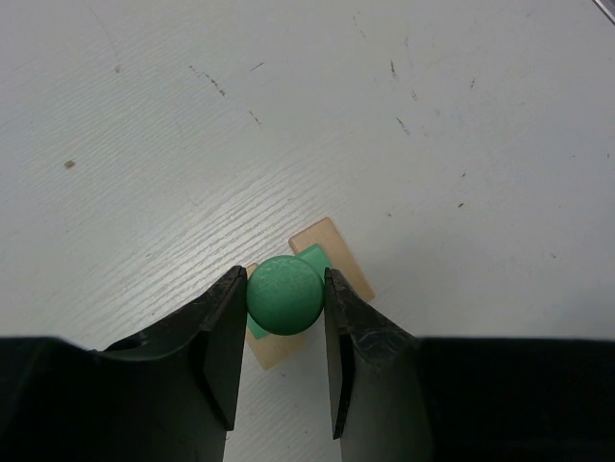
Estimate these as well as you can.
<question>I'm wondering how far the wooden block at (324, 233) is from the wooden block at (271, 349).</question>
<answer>around 79 mm</answer>
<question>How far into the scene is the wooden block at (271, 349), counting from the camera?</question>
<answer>around 229 mm</answer>
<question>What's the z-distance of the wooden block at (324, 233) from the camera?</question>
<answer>around 240 mm</answer>
